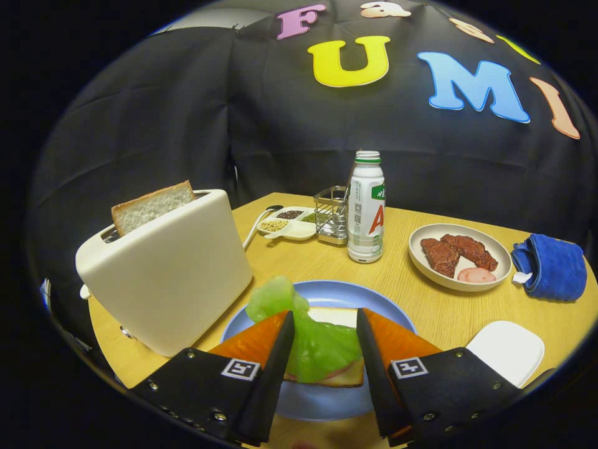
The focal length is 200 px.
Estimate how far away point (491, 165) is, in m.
0.448
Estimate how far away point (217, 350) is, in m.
0.076
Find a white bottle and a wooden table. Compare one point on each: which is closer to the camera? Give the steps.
White bottle: at (366, 209), depth ≈ 31.3 cm
Wooden table: at (418, 292), depth ≈ 27.7 cm
Depths: 27.7 < 31.3
Closer: wooden table
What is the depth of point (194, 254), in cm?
19.2
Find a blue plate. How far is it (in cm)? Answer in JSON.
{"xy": [384, 309], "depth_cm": 22.2}
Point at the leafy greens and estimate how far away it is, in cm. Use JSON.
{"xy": [309, 333], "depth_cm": 12.3}
